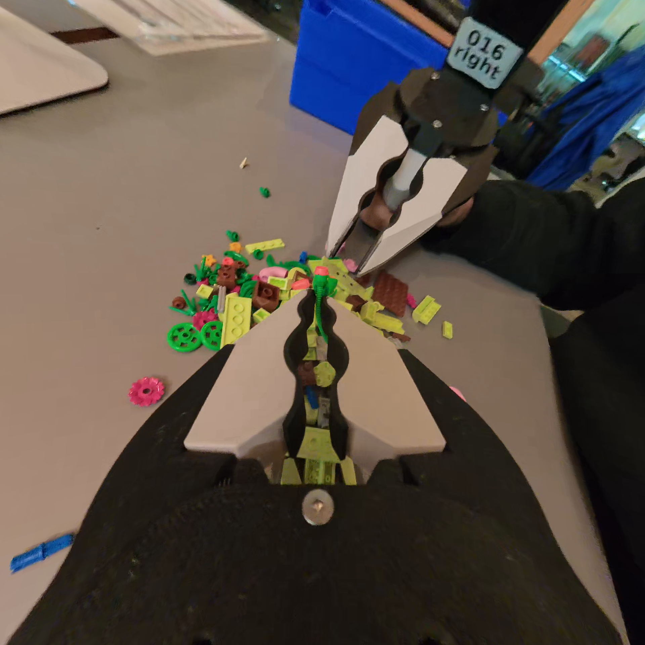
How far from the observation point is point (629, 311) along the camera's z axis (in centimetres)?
25.2

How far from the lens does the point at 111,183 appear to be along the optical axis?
198 mm

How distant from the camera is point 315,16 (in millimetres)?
293

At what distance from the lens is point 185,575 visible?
0.042 m

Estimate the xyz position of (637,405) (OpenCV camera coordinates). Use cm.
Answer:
(24.8, 6.5, 21.3)

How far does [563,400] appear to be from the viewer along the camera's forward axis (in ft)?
0.860

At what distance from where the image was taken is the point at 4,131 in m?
0.187

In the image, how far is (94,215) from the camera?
181 mm

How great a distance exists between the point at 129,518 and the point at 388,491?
50 millimetres

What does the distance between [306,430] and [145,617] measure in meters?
0.117

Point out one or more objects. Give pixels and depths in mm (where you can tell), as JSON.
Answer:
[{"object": "magenta gear", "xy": [146, 391], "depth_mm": 140}, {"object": "red bud", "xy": [321, 271], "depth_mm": 140}, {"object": "green flower stem", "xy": [319, 297]}, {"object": "blue bin", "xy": [349, 70], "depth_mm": 329}]

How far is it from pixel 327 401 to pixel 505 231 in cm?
28.0

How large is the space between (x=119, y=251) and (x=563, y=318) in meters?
0.519

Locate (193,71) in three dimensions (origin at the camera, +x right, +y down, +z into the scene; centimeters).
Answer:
(-15.3, -29.8, 32.1)

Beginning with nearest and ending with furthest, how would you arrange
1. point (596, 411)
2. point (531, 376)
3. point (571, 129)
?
point (596, 411) < point (531, 376) < point (571, 129)

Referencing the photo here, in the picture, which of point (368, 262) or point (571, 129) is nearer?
point (368, 262)

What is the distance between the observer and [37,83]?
21.5cm

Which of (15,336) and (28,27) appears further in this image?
(28,27)
